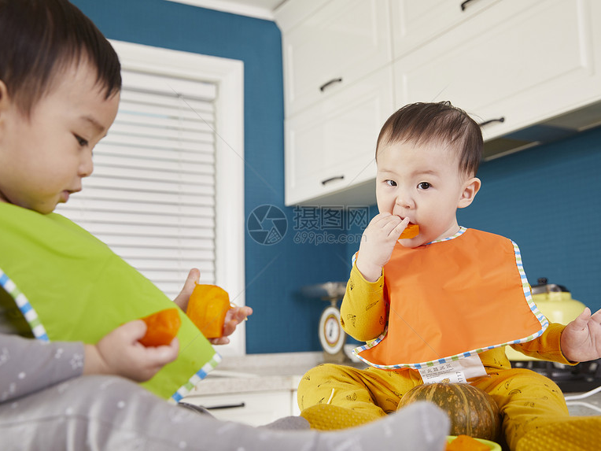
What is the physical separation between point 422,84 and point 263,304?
1304 millimetres

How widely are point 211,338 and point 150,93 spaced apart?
2196 millimetres

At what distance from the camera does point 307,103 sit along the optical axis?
2668 millimetres

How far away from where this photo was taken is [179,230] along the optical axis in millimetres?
2713

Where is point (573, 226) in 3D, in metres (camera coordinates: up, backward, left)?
(0.00, -1.90, -0.89)

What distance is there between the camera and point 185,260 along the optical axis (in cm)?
272

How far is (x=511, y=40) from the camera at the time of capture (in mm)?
1672

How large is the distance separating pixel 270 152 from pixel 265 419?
130cm

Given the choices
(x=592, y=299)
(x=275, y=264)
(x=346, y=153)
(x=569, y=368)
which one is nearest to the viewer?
(x=569, y=368)

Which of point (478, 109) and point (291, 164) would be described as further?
point (291, 164)

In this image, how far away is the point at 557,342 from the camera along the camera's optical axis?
36.1 inches

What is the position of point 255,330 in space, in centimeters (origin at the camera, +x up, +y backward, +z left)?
(-49, -277, 21)

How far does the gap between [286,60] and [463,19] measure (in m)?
1.21

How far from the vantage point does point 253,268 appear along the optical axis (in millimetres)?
2771

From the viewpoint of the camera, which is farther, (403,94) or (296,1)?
(296,1)

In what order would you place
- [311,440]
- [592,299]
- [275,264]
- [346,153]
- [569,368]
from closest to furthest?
[311,440]
[569,368]
[592,299]
[346,153]
[275,264]

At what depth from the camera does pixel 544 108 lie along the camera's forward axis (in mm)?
1592

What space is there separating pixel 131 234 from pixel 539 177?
170 centimetres

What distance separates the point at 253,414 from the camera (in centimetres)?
207

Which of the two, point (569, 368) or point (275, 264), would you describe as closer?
point (569, 368)

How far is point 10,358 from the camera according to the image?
510 mm

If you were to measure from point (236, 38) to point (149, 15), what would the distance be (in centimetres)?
42

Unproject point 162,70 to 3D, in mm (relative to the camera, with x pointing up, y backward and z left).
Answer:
(703, -2677, 626)
